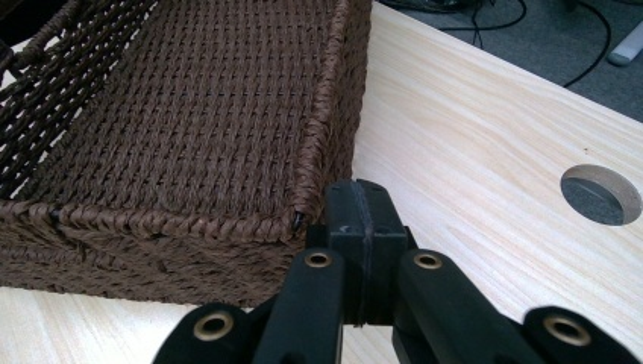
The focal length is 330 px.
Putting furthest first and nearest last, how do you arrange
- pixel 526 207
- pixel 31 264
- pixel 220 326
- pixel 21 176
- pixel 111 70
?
1. pixel 111 70
2. pixel 21 176
3. pixel 526 207
4. pixel 31 264
5. pixel 220 326

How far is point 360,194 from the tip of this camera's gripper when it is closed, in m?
0.016

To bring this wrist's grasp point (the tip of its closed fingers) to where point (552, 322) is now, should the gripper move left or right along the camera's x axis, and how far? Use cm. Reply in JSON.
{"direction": "right", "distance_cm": 3.1}

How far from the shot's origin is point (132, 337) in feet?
0.673

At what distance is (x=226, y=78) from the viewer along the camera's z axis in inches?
12.56

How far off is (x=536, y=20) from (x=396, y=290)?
1.831 meters

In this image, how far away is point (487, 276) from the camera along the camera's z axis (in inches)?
8.20

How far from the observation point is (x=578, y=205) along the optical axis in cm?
23.7

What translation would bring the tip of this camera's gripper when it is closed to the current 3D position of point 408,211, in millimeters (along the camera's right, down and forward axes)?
(54, 15, 125)

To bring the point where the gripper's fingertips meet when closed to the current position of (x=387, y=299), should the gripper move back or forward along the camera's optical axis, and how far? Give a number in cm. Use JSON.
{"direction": "back", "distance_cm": 3.2}

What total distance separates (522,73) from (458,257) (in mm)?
201

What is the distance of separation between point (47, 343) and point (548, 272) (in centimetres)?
32.0

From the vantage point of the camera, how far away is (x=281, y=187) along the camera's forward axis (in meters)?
0.246

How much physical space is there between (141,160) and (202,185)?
6.5cm

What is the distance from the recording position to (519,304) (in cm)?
19.8

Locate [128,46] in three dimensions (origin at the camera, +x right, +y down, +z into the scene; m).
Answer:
(-0.210, -0.148, 0.357)

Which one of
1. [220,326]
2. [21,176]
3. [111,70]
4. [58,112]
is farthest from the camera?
[111,70]

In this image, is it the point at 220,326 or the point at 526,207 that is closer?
the point at 220,326

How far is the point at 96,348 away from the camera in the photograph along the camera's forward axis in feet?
0.667

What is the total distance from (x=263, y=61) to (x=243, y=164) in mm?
125

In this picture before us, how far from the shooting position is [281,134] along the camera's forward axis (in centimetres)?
27.5

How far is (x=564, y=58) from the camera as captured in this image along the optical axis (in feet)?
4.309

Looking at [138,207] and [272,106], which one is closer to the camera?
[138,207]

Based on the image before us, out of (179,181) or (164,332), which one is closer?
(164,332)

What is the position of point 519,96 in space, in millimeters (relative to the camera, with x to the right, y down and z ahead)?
(175, -76, 290)

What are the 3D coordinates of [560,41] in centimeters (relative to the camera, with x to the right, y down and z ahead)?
(99.9, -58.6, 136.7)

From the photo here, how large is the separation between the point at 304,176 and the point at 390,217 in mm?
40
